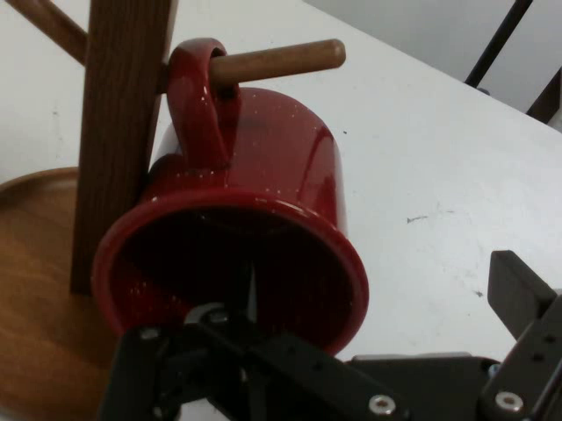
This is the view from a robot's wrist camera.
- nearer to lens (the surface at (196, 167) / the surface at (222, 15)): The surface at (196, 167)
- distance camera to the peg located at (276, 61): 7 inches
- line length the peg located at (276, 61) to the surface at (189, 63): 1 inch
